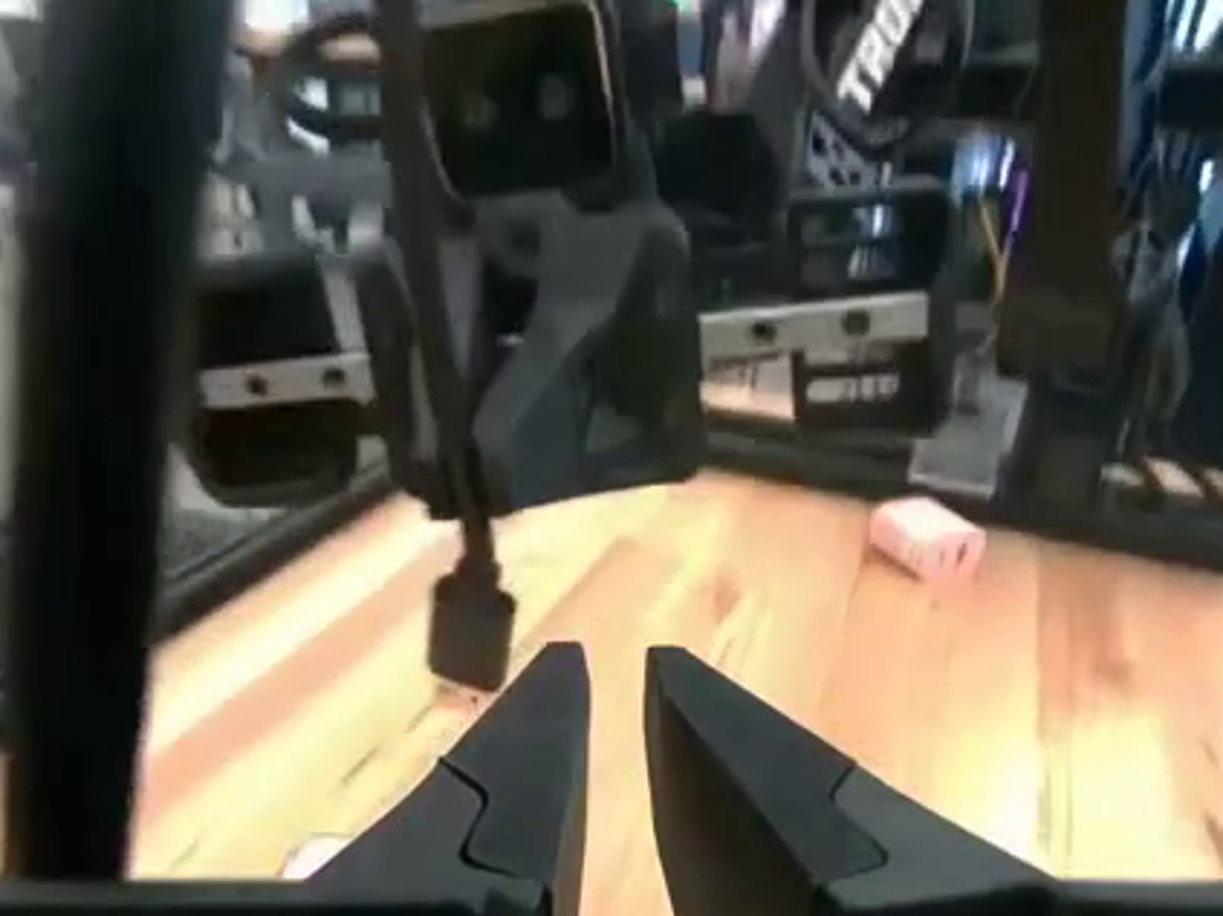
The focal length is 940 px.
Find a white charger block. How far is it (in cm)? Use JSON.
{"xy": [923, 536], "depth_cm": 49.2}
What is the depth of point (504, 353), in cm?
20.1
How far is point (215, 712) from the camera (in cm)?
38.0
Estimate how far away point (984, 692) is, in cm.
41.3
